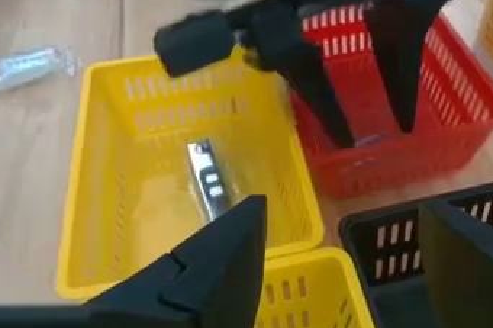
**If the robot picked up the yellow basket at (132, 212), would it need to carry it left or right to reach the red basket at (396, 158)?**
right

**Which way in the image, up or down, should the robot move the yellow basket at (132, 212) to put it at the red basket at (396, 158)?**
up

**Would the fingertips go beyond being level with the red basket at (396, 158) if the gripper moved 6.3cm the way it points?**
No

